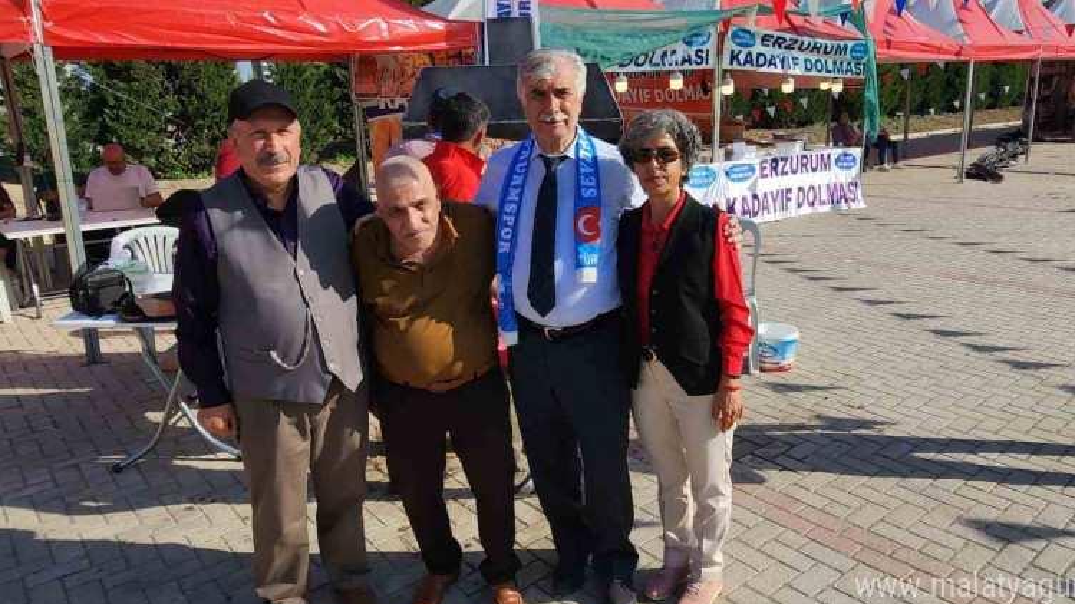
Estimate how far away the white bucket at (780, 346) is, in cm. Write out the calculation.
Edge pixels: (778, 322), (778, 371)
Real size: about 32.3 cm
Apparent size = 371 - 322 = 49 px
Focal length: about 790 px
Distance = focal length * real size / apparent size = 790 * 32.3 / 49 = 520.8 cm
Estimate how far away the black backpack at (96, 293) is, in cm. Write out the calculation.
Edge pixels: (68, 290), (131, 290)
Real size: about 31.5 cm
Apparent size = 131 - 68 = 63 px
Distance = focal length * real size / apparent size = 790 * 31.5 / 63 = 395.0 cm
